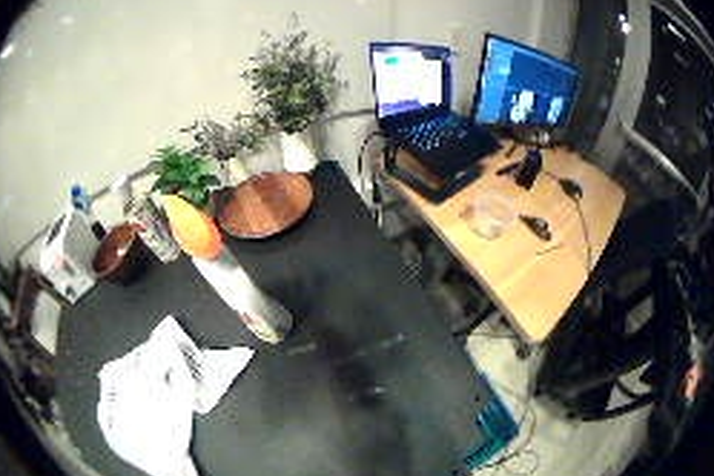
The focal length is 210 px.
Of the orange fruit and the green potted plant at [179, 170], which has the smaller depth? Looks like the orange fruit.
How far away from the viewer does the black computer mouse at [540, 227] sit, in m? It's about 0.503 metres away.
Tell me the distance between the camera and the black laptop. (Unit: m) Its depth is about 0.545 metres.
